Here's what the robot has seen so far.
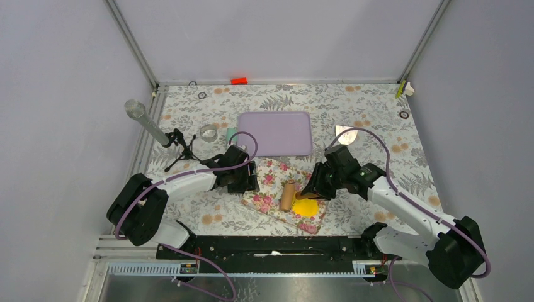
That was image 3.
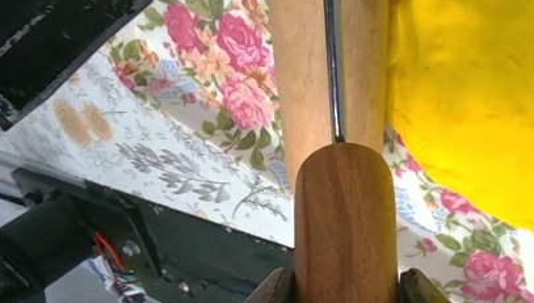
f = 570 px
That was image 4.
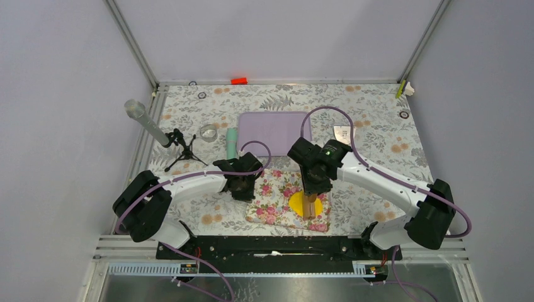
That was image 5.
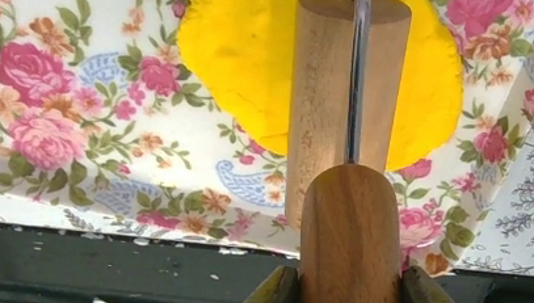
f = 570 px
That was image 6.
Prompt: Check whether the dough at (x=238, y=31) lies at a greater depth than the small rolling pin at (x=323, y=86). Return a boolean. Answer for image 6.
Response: True

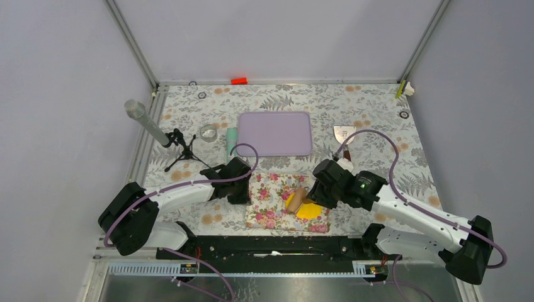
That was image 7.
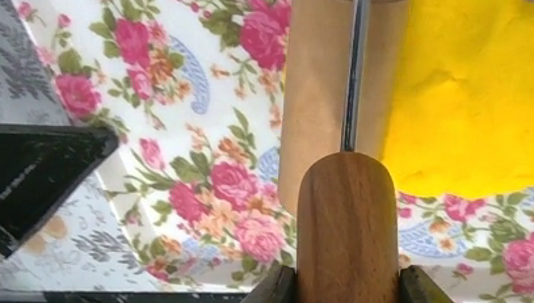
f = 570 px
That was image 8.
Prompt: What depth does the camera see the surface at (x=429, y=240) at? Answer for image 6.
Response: Around 28.5 cm.

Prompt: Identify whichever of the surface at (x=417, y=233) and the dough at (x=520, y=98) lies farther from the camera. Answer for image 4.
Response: The surface at (x=417, y=233).

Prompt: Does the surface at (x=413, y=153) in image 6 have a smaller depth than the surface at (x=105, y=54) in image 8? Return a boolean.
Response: True

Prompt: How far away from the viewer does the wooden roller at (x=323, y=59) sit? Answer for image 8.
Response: Around 19.5 cm.

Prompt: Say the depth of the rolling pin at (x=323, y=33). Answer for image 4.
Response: Around 17.8 cm.

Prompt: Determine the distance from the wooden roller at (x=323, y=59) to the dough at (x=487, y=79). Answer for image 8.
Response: Around 6.2 cm.

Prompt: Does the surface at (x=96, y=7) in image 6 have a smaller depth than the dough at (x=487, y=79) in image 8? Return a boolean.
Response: False

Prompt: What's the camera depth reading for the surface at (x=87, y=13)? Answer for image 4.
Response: Around 25.9 cm.

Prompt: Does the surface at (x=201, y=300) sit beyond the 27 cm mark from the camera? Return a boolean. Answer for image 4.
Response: True

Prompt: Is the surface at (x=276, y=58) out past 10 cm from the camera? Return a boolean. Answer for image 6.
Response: True

